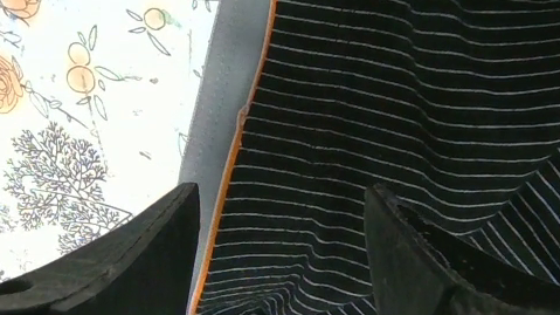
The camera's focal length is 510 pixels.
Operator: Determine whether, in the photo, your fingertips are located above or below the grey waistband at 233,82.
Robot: Below.
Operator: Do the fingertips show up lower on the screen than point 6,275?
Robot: No.
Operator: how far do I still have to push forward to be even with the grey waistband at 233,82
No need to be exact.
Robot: 5 cm.
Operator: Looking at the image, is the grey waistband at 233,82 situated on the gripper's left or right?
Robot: Left.
